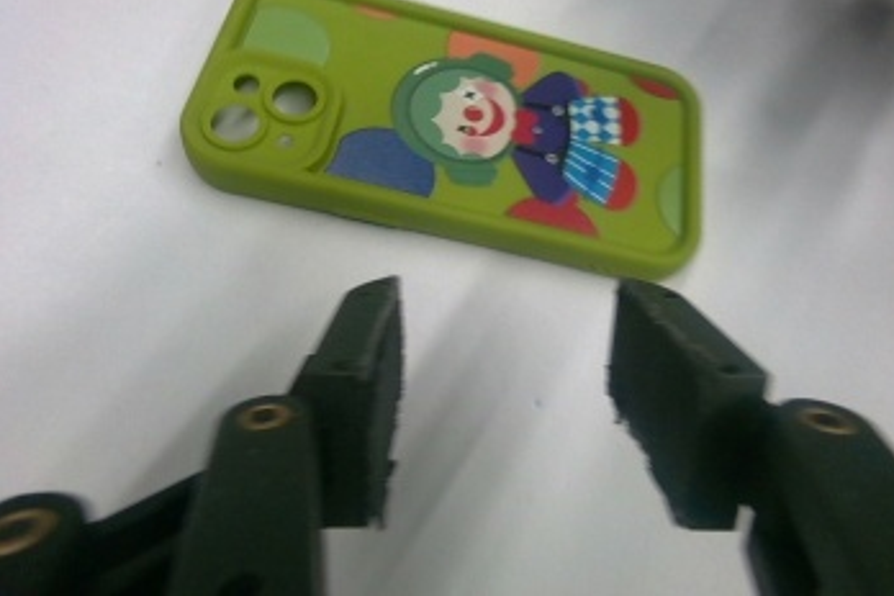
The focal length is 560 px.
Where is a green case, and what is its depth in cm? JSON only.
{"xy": [394, 114], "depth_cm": 16.4}
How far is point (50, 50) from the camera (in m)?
0.166
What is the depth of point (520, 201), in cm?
16.0
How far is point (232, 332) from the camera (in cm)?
14.5
